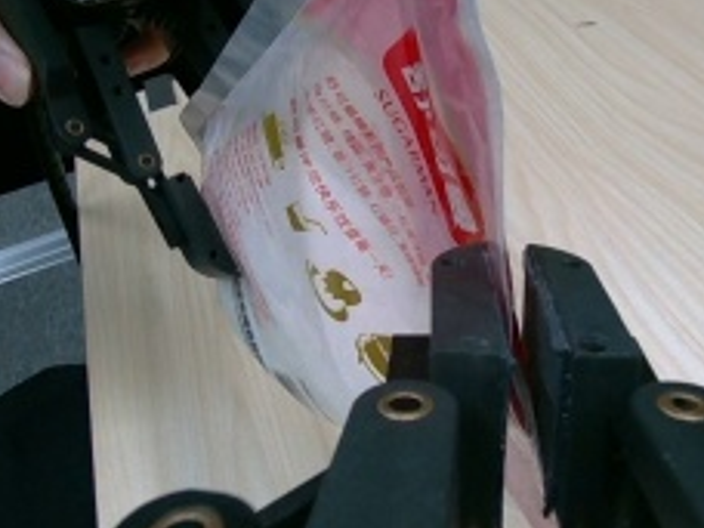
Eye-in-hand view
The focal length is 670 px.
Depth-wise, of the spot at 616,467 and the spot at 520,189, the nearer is the spot at 616,467.
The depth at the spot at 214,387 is 33.5 cm.
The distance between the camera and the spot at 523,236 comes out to 35.6 cm.
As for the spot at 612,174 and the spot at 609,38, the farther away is the spot at 609,38.
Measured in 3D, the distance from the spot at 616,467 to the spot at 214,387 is 28.0 cm.
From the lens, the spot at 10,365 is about 124.1 cm away.
